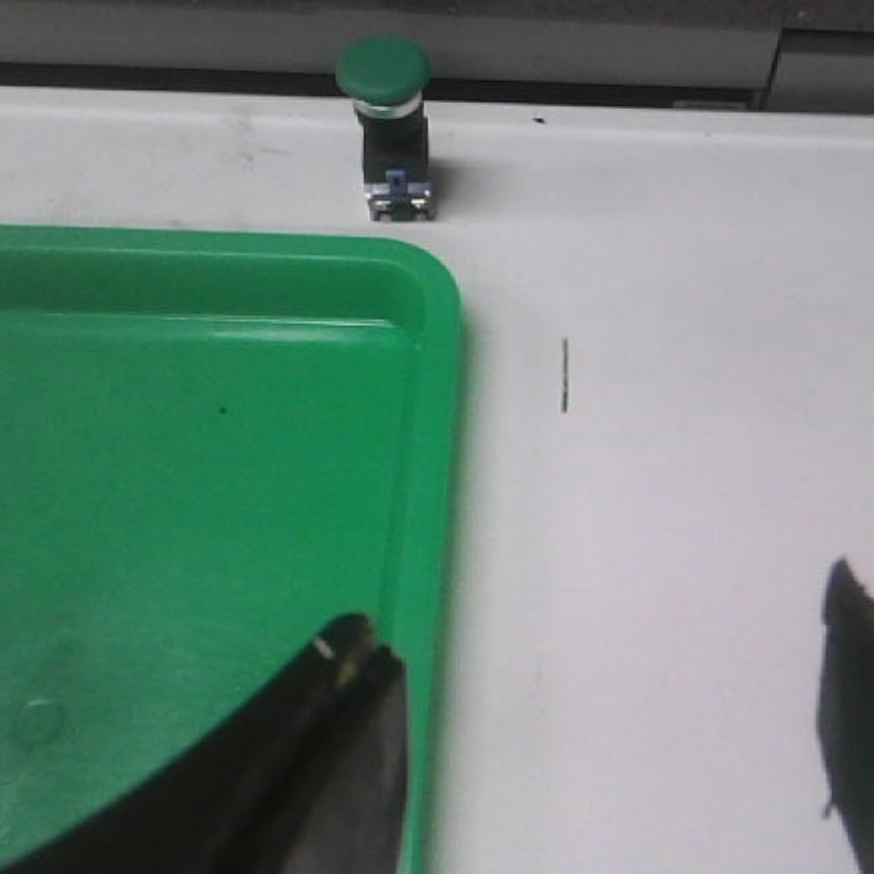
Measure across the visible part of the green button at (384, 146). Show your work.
Real size ≈ 7.7 cm
Opposite edges: (381, 36), (386, 215)
Size in the image = √((386 − 381)² + (215 − 36)²) = 179 px
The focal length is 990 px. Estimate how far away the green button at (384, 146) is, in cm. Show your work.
Distance from the camera = focal length × real size ÷ size in the image = 990 × 7.7 ÷ 179 = 42.6 cm
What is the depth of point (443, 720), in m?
0.337
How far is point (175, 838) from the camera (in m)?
0.070
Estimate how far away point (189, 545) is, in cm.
36.6
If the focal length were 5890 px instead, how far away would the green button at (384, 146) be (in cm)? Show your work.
Distance from the camera = focal length × real size ÷ size in the image = 5890 × 7.7 ÷ 179 = 253.4 cm
